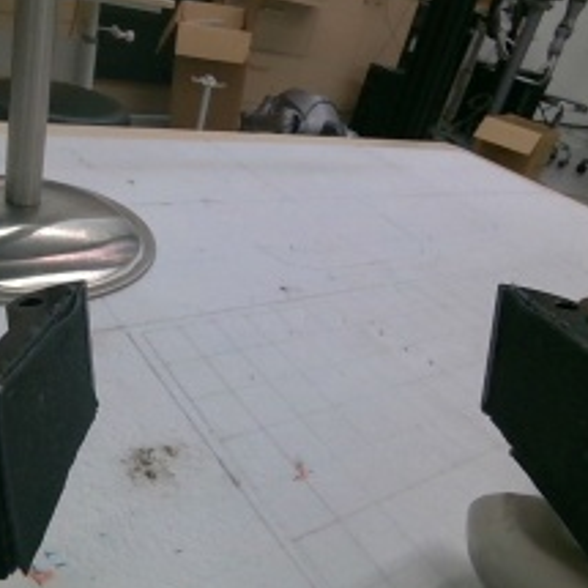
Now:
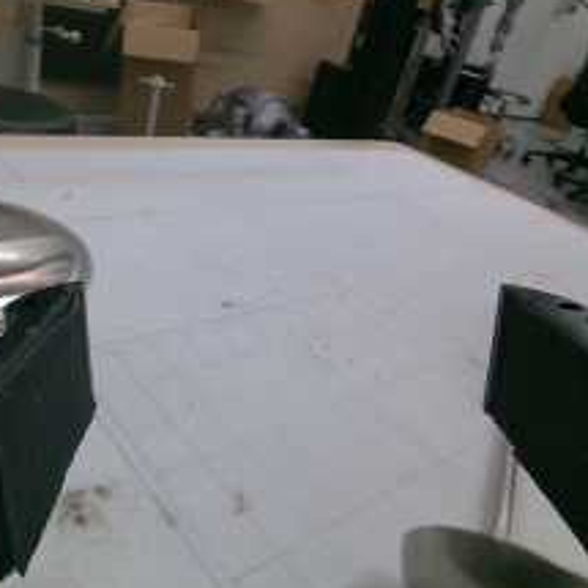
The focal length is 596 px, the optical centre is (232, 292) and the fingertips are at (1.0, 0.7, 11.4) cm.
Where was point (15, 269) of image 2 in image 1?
[85, 246]
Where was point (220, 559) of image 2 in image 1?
[281, 519]
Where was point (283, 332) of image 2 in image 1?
[339, 317]
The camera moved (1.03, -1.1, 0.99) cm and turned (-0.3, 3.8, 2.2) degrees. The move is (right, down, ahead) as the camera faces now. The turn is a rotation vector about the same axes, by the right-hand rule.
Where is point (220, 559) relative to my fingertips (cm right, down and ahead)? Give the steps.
Match in image 1: (281, 519)
Lens distortion: small
With the camera's turn undone = (281, 519) rotated by (0.3, -3.8, -2.2) degrees = (250, 513)
Disparity in y = 513 - 559 = -46 px
Pixels from centre = 513 - 292 = 221 px
Depth = (focal length * move down - pixels from centre * move ahead) / disparity = (596 * (-1.1) - 221 * 0.99) / (-46) = (-655.6 - 218.79) / (-46) = -874.39 / (-46) = 19.0 cm
Right of the camera = (x - centre x) * depth / focal length = (220 - 232) * 19.0 / 596 = -0.4 cm
Down from the camera = (y - centre y) * depth / focal length = (559 - 292) * 19.0 / 596 = 8.5 cm
Offset = (right, down, depth) - fingertips = (-0.4, 8.5, 19.0) - (1.0, 0.7, 11.4) = (-1.4, 7.8, 7.6) cm
Between the fingers? no
